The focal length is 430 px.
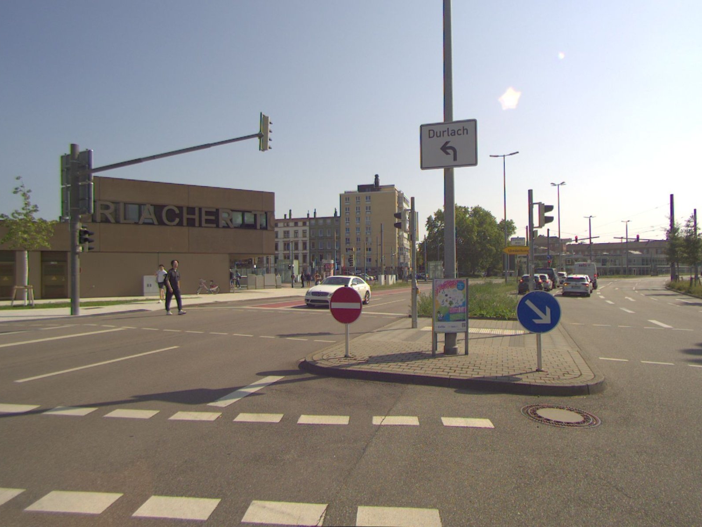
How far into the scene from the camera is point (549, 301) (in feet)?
19.9

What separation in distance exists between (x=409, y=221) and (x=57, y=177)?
14.3 metres

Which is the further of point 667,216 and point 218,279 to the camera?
point 667,216

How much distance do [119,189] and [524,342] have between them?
27969 mm

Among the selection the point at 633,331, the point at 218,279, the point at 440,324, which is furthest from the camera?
the point at 218,279

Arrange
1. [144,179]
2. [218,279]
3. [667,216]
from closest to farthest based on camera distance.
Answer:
[144,179]
[218,279]
[667,216]

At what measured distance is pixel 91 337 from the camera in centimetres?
935

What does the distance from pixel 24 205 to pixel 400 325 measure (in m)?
19.2

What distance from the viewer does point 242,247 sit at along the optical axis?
3270 centimetres

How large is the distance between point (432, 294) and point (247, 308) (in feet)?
36.7

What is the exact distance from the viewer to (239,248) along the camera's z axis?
3257 cm

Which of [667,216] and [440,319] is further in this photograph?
[667,216]

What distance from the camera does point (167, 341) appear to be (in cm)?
899

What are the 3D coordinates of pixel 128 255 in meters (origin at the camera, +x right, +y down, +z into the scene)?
(-14.77, -0.47, 28.79)

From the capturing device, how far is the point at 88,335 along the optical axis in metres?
9.56

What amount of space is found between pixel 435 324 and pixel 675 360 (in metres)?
4.33

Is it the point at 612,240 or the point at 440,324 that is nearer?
the point at 612,240

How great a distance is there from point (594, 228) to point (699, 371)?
9.46ft

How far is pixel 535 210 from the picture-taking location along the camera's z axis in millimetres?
10806

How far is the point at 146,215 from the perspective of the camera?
2945 centimetres

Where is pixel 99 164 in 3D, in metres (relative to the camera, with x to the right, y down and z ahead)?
(-9.15, -3.45, 15.86)

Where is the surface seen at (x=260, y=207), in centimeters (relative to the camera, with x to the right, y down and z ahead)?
(-700, -419, 3354)

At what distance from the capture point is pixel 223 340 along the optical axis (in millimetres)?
9101
